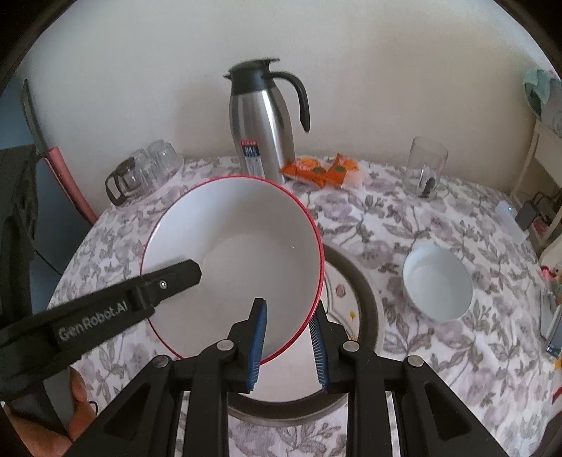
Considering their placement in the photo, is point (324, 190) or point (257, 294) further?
point (324, 190)

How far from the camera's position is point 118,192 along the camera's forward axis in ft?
1.65

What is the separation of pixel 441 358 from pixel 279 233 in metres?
0.27

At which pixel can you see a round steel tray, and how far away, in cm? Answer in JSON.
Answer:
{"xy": [365, 298], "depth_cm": 22.1}

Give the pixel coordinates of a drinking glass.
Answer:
[425, 166]

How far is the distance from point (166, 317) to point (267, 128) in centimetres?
36.4

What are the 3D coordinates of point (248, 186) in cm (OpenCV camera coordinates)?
(-2.4, -4.0, 13.6)

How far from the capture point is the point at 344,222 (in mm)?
368

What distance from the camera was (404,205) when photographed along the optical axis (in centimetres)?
37.5

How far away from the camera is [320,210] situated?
0.39 m

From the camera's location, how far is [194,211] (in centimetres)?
14.3

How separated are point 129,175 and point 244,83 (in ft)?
1.46

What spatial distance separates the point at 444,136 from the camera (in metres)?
0.38

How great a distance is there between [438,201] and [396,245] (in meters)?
0.18

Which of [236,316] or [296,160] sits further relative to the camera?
[296,160]

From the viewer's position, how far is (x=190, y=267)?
0.14m

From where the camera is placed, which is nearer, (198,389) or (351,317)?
(198,389)

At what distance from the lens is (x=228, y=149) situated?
589 mm

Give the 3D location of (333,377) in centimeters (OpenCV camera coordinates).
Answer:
(1.7, 4.5, 6.4)

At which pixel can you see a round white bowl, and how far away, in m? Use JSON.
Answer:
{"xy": [437, 285], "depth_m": 0.252}
